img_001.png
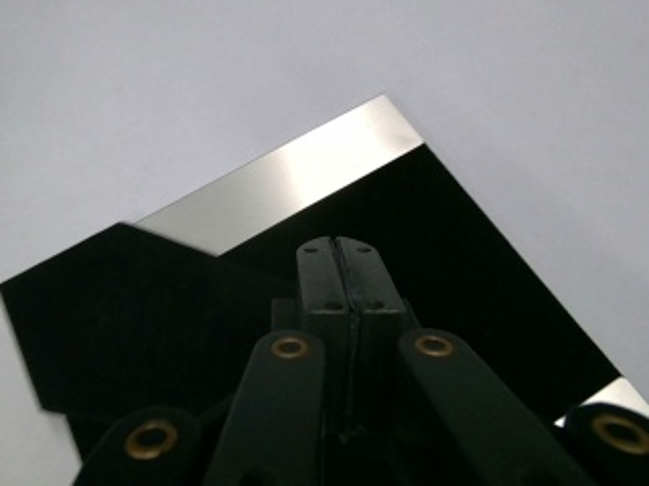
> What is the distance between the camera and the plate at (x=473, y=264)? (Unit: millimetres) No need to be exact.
about 162 mm
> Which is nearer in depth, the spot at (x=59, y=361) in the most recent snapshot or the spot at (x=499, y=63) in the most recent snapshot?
the spot at (x=59, y=361) in the most recent snapshot
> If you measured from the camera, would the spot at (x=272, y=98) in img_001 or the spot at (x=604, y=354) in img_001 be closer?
the spot at (x=604, y=354) in img_001
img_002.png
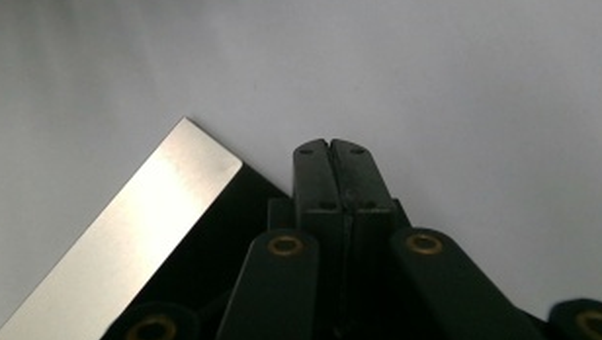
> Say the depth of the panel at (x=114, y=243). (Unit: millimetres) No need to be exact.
about 141 mm
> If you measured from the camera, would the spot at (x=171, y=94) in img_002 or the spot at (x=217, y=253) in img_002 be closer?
the spot at (x=217, y=253) in img_002
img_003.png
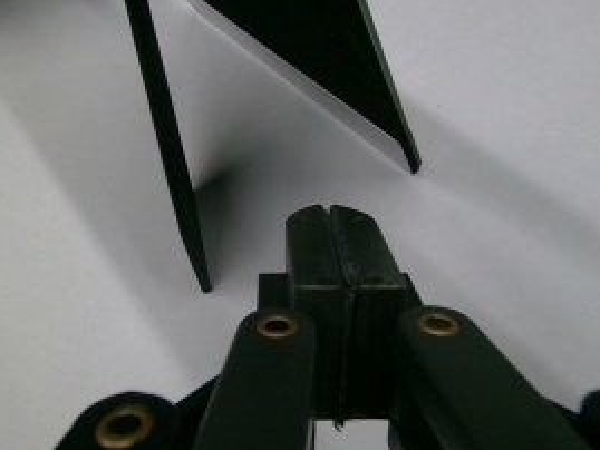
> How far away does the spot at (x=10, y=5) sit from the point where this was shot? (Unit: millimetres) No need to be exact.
about 286 mm
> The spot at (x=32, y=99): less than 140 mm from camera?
no
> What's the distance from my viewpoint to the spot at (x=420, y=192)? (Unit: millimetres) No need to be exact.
about 186 mm
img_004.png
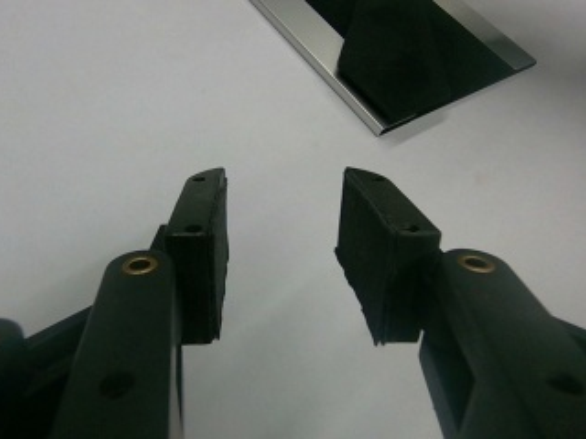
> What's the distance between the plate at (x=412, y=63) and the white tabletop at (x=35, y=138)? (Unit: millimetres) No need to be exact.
about 219 mm
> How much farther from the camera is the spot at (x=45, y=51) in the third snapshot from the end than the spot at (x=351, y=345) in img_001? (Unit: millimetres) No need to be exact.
84 mm
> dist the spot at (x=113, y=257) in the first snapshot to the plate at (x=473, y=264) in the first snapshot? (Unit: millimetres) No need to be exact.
about 132 mm
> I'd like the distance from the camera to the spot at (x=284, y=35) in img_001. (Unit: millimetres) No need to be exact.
about 200 mm
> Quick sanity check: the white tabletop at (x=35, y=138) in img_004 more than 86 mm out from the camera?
yes
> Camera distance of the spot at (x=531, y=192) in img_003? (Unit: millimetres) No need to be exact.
about 179 mm
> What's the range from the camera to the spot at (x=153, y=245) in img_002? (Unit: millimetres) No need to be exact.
about 139 mm
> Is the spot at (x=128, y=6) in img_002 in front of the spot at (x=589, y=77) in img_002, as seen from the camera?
no
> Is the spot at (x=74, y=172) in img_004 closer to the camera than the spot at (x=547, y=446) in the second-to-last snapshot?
no
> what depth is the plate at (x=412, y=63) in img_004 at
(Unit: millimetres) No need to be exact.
about 258 mm
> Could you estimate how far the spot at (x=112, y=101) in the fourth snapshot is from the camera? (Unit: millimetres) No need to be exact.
about 184 mm
